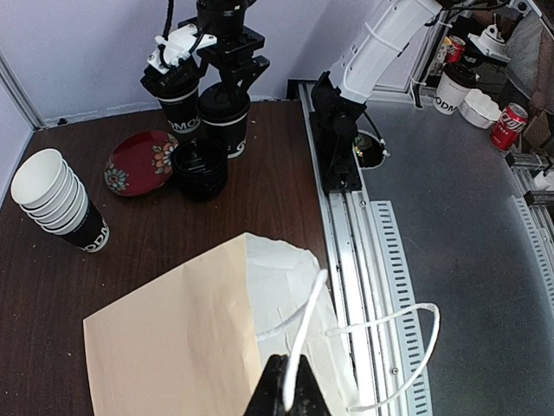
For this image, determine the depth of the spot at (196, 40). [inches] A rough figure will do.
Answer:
11 in
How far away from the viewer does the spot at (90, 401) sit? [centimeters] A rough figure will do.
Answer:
30 cm
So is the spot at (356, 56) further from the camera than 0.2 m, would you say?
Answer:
yes
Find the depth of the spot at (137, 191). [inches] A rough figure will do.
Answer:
18 in
